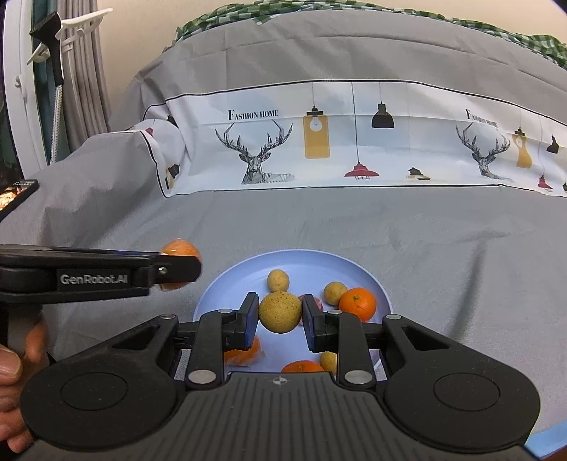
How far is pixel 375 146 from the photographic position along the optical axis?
59.7cm

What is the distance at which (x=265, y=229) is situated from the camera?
430mm

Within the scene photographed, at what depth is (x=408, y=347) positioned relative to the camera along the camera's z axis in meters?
0.067

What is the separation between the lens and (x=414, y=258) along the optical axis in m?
0.334

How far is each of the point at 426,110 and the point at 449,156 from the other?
5.30 inches

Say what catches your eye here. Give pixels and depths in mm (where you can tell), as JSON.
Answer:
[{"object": "round yellow fruit", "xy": [279, 312], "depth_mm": 126}, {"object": "white rack", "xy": [84, 19]}, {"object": "plate", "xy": [301, 260], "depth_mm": 329}]

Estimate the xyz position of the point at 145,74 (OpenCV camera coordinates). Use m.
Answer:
(-0.408, -0.493, 0.613)

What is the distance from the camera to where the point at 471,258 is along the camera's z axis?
0.313 meters

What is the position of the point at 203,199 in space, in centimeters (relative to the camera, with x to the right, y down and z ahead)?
(-16.4, -8.1, 54.5)

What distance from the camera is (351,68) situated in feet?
1.753

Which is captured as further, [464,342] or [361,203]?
[361,203]

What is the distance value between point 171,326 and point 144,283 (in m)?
0.044

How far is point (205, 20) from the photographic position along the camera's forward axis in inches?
23.95

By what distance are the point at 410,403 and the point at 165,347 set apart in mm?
69

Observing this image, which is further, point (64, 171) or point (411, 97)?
point (411, 97)

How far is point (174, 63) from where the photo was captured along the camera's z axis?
0.580 meters

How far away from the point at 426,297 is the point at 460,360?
254mm

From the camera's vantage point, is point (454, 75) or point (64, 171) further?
point (454, 75)
